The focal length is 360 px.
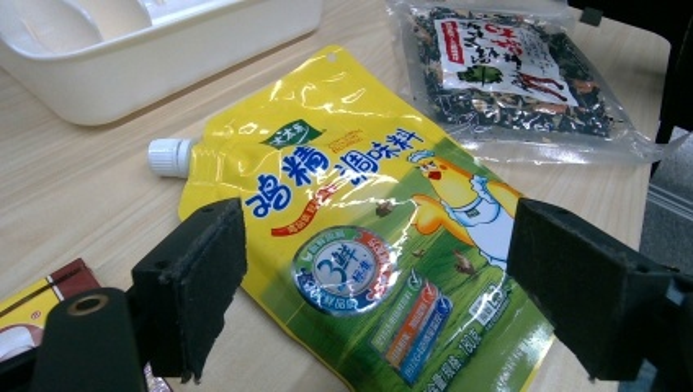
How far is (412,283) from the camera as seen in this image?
141mm

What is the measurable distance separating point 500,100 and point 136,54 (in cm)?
23.1

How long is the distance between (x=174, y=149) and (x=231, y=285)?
0.122 meters

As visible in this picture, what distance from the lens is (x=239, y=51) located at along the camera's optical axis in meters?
0.254

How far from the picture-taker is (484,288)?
143 mm

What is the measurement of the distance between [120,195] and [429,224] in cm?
15.6

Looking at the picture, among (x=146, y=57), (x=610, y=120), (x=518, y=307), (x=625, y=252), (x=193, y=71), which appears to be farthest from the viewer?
(x=610, y=120)

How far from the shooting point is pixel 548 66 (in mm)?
288

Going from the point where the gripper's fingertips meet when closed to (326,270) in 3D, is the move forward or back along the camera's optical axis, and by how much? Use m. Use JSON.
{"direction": "forward", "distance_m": 0.033}

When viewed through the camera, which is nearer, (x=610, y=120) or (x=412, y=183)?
(x=412, y=183)

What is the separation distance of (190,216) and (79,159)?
0.515 ft

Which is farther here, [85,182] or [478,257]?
[85,182]

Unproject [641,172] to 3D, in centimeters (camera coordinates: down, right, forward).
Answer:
(-1.6, 19.7, 23.5)

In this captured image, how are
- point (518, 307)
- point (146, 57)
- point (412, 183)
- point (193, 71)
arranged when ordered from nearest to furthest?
point (518, 307), point (412, 183), point (146, 57), point (193, 71)

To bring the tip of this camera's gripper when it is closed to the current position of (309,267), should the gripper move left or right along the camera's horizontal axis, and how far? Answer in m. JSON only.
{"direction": "left", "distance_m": 0.025}

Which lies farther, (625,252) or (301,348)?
(301,348)

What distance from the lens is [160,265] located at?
2.59 inches

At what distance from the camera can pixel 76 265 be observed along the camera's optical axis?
0.426 feet

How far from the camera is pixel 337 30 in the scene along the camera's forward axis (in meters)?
0.323

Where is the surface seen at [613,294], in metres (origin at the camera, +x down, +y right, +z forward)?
(0.018, 0.049, 0.064)

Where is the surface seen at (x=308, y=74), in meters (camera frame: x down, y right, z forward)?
(-0.082, -0.026, 0.237)

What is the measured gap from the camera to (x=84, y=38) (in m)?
0.182

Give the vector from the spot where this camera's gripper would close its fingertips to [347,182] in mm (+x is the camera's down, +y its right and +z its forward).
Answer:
(-14, -9, 62)

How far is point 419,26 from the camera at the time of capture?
12.47 inches

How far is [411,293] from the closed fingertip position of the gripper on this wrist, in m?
0.043

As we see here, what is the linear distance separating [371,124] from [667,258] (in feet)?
3.991

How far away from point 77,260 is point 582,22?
0.500 meters
